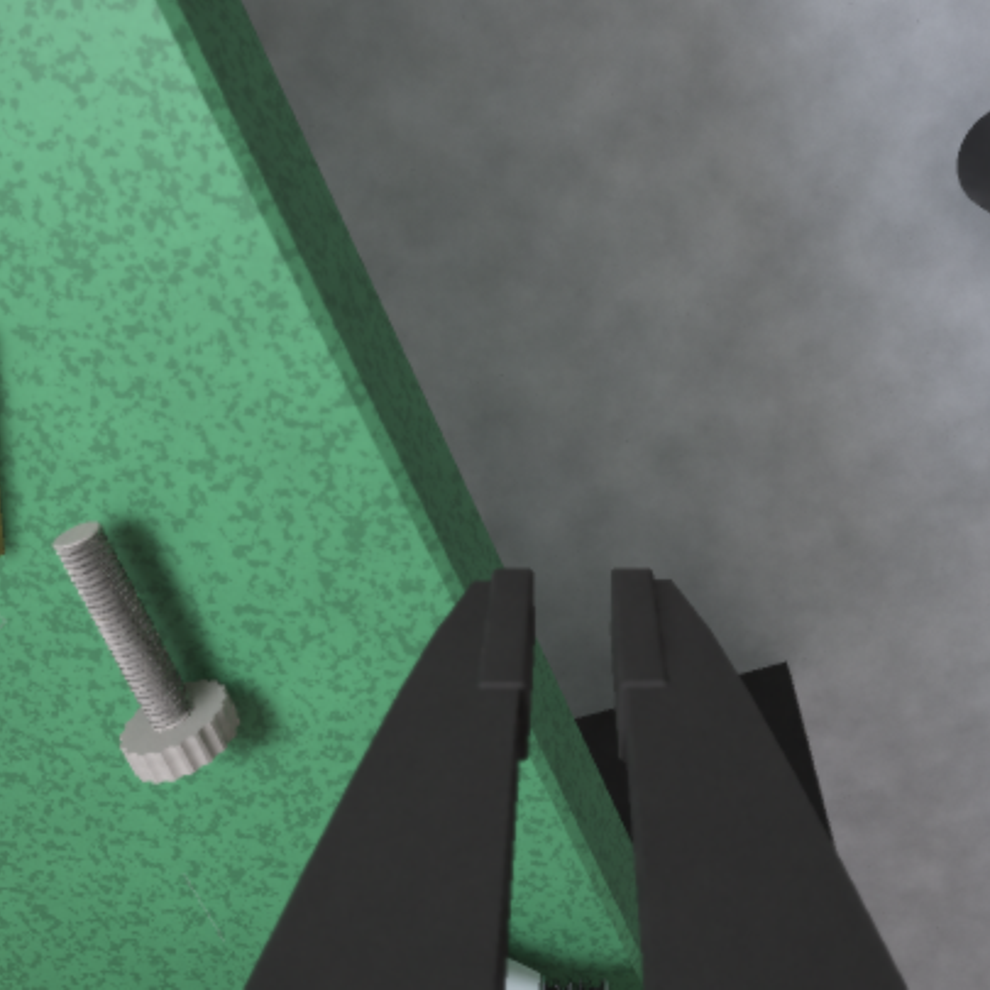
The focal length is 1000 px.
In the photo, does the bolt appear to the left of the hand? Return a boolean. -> true
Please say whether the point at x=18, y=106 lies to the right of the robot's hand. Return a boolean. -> false
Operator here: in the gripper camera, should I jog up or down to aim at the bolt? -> Move the hand down.
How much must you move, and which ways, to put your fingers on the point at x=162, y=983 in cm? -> Shift 9.0 cm left, 11.4 cm down and 2.4 cm forward.
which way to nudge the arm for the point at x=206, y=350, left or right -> Should be left.
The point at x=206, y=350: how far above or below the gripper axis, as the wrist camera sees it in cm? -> I'd say 3.5 cm up.
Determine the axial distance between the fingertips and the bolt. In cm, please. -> Approximately 0.9 cm.
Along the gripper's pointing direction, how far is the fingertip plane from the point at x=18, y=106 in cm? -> 1.8 cm in the pointing direction.
